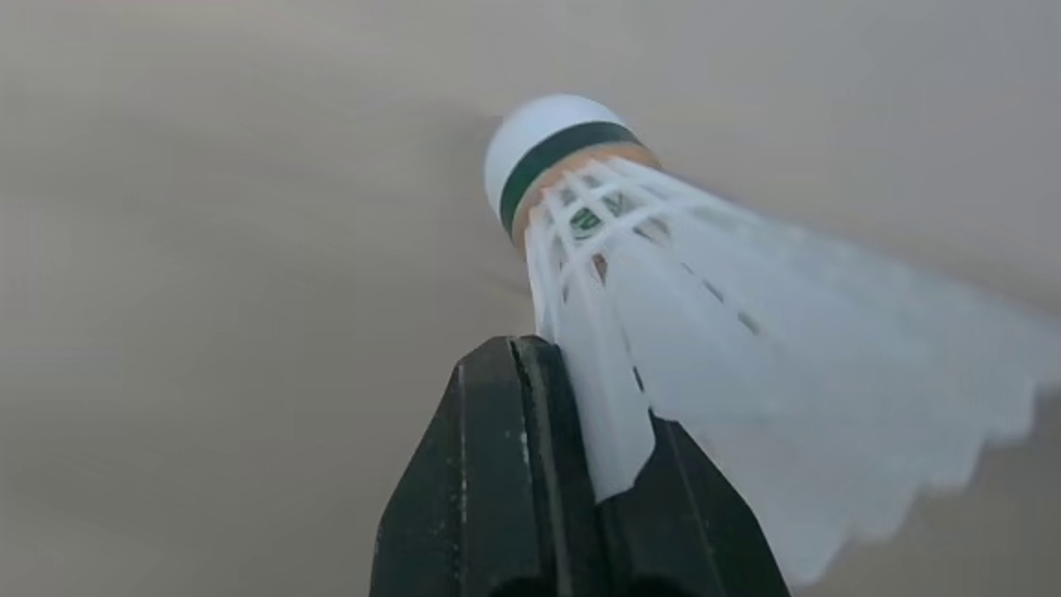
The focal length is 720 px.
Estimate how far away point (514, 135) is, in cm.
12.2
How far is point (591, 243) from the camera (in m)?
0.10
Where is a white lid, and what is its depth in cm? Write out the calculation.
Position in the image: (540, 118)
Opposite edges: (485, 176), (592, 101)
Size in pixels = sqrt((592 - 485)^2 + (176 - 101)^2) = 131 px
Actual size ≈ 2.3 cm
Depth = focal length * actual size / size in pixels = 720 * 2.3 / 131 = 12.6 cm
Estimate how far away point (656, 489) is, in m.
0.06
